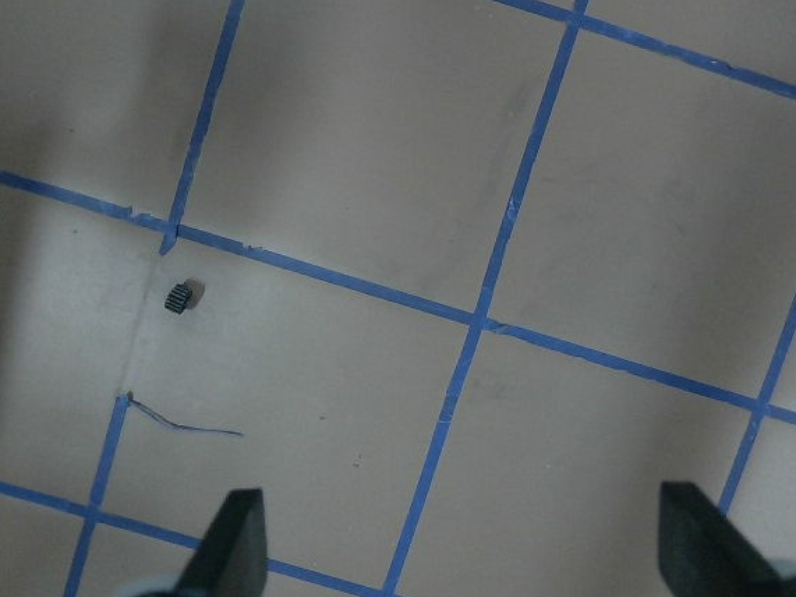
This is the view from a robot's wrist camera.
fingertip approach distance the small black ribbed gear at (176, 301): 34 cm.
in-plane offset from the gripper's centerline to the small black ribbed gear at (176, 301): 19 cm left / 0 cm up.
